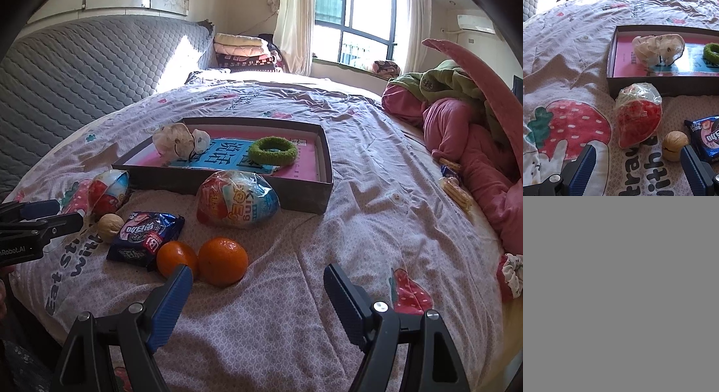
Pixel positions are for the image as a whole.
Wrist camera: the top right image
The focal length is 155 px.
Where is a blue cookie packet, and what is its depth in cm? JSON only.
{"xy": [716, 138], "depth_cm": 15.6}
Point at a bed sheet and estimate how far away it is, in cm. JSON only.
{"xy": [555, 75], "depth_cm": 25.4}
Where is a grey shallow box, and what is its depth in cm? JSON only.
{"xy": [677, 86], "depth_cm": 20.9}
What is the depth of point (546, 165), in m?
0.15
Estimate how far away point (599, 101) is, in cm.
20.5
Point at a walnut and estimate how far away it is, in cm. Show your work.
Position in the image: (675, 146)
Endpoints: (666, 159), (681, 131)
Apparent size = √((681 - 666)² + (159 - 131)²) = 32 px
Real size ≈ 3.3 cm
Distance from the camera = focal length × real size / apparent size = 155 × 3.3 / 32 = 16.0 cm
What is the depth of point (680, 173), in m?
0.15
